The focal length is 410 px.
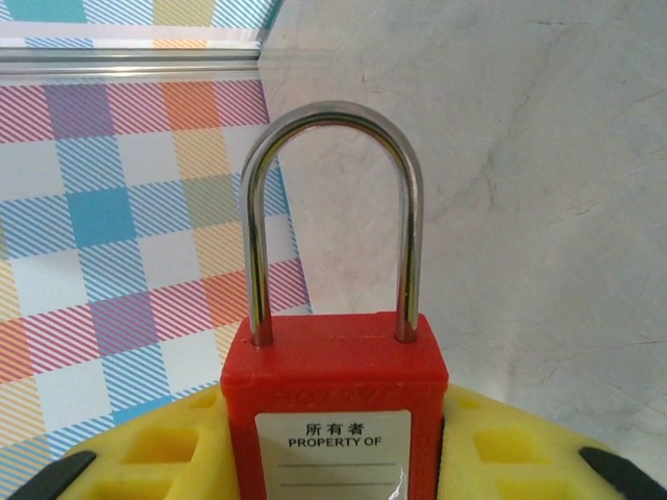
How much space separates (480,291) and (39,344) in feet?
2.06

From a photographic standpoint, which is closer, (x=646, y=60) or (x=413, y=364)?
(x=413, y=364)

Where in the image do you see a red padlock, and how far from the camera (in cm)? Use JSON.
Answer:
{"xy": [334, 391], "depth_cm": 7.2}

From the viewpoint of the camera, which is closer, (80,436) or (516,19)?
(516,19)

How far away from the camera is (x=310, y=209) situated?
63.1 centimetres

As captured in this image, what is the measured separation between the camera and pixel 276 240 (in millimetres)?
760

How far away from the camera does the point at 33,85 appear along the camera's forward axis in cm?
63.3

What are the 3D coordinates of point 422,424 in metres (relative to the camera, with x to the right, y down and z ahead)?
(0.017, 0.031, 0.073)

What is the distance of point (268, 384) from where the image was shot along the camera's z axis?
0.07 metres

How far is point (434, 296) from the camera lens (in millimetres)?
392

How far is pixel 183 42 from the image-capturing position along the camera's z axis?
2.231 feet

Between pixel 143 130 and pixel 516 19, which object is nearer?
pixel 516 19

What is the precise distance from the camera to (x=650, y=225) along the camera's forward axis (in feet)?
0.70

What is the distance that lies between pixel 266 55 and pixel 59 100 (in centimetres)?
33.7

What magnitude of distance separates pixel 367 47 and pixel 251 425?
417 millimetres

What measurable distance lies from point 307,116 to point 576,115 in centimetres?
22.7

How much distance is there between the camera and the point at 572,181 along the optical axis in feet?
0.81

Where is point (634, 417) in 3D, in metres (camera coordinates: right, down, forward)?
(0.181, 0.098, 0.240)
